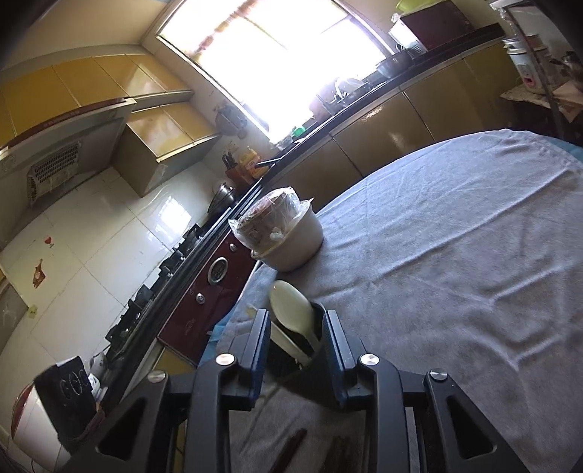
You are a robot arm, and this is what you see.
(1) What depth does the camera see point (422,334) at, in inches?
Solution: 7.6 in
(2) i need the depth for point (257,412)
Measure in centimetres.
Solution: 25.2 cm
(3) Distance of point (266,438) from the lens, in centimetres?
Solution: 20.5 cm
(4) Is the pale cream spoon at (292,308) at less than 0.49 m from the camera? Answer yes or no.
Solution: yes
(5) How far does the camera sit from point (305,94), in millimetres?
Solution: 1432 mm
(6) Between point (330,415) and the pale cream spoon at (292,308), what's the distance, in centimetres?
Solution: 12.9 cm
